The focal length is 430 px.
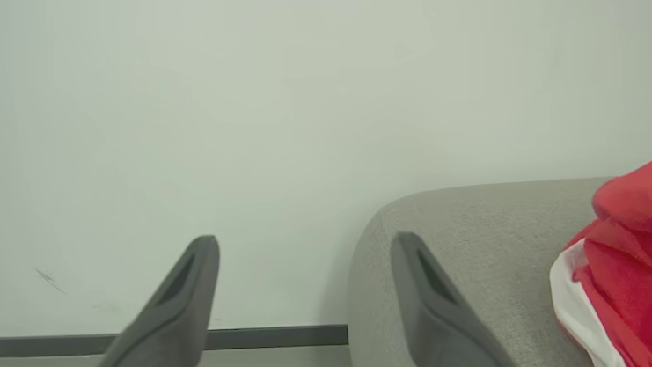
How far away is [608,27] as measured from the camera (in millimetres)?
546

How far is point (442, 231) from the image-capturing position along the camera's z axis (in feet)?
1.46

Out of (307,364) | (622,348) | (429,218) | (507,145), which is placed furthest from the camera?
(307,364)

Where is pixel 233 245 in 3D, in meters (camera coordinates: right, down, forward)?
(-0.139, 0.093, 0.648)

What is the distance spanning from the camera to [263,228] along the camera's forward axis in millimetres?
639

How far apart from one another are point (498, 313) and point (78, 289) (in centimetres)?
63.9

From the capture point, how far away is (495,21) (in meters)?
0.54

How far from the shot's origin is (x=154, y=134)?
570 mm

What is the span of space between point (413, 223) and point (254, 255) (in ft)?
0.92

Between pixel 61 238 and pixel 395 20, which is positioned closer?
pixel 395 20

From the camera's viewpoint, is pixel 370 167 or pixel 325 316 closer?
pixel 370 167

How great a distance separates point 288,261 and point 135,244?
9.37 inches

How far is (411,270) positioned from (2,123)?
0.65 metres

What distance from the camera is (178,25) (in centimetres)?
52.0

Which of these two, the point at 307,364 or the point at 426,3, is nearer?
the point at 426,3

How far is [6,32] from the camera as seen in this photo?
0.51 meters

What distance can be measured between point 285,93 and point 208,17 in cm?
12.6

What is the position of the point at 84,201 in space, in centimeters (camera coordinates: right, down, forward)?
(-35.1, 2.5, 60.3)

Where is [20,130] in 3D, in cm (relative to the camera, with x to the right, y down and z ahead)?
(-41.0, -7.4, 55.5)

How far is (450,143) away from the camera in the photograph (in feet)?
1.97

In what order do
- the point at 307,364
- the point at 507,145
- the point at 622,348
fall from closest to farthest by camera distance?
the point at 622,348 < the point at 507,145 < the point at 307,364

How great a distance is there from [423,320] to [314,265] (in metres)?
0.60

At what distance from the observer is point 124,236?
631mm
